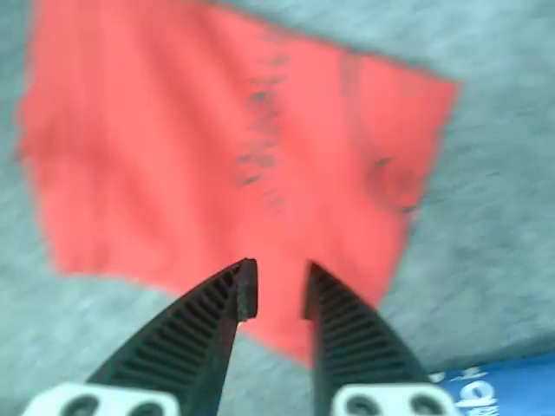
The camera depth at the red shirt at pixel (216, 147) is 186 mm.
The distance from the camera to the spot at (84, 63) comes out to 171 mm.
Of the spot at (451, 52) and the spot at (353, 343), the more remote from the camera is the spot at (451, 52).
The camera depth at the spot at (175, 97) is 177 mm.
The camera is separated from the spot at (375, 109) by 182 mm.
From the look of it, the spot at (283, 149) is 188 mm from the camera.
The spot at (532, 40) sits 172 mm from the camera.
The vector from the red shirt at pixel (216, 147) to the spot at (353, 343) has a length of 123 mm.
